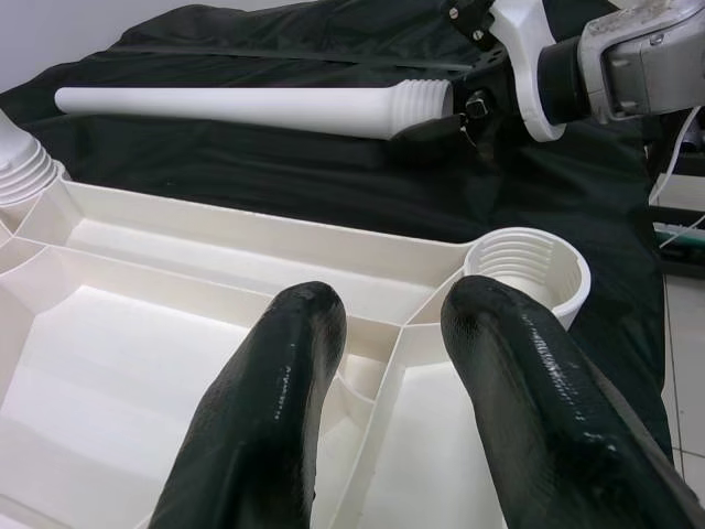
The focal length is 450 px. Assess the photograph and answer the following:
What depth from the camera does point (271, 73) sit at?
0.56 m

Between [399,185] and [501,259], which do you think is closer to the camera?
[501,259]

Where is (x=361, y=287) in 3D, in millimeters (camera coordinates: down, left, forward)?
(15, -3, 272)

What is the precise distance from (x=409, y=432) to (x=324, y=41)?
552mm

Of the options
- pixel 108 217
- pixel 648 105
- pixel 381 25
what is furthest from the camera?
pixel 381 25

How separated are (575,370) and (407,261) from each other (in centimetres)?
20.1

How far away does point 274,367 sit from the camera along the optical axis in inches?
2.57

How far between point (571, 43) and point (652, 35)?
4.2 centimetres

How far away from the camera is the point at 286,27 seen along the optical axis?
0.66 metres

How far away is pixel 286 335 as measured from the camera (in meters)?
0.07

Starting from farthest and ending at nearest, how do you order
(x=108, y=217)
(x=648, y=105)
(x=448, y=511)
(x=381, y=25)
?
(x=381, y=25), (x=108, y=217), (x=648, y=105), (x=448, y=511)

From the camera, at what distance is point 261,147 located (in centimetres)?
41.9

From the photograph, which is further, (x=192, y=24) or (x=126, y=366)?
(x=192, y=24)

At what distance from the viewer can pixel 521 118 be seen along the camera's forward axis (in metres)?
0.30

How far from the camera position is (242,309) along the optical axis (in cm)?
25.7

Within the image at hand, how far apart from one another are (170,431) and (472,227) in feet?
0.72

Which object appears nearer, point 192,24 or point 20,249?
point 20,249

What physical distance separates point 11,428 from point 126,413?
62 millimetres

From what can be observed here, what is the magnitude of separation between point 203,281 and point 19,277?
5.06 inches

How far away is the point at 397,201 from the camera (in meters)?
0.33

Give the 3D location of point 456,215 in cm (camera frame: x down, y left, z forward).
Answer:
(-3.3, -7.0, 31.4)

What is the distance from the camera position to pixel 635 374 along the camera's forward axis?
0.23 meters

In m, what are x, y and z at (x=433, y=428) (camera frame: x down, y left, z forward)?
(0.074, -0.034, 0.201)
